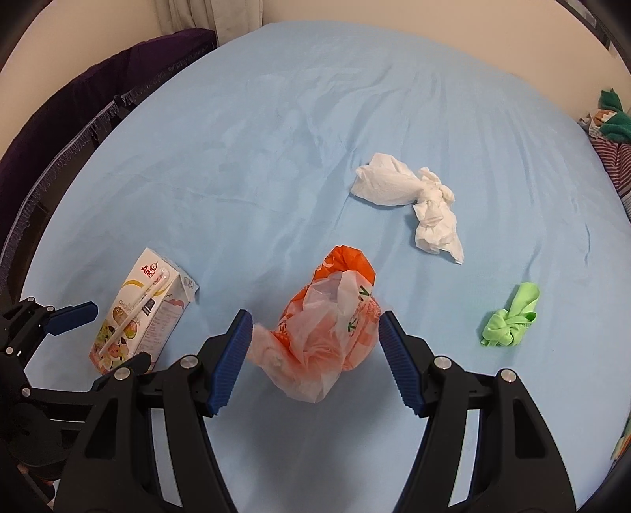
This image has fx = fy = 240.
Less than 3 in from the camera: is that where the carton near (138, 311) is? Yes or no?
no

How far from the camera would you say the knotted green scrap near (508, 315) is (inches)? Round it.
6

Say the depth of the white tissue wad near (410, 197). I need it in inches. Round it.
8

Need to know the nearer one: the spot at pixel (179, 240) or the spot at pixel (160, 178).
spot at pixel (179, 240)

What is the depth value of the spot at pixel (257, 156) (inches)? Round it.
10

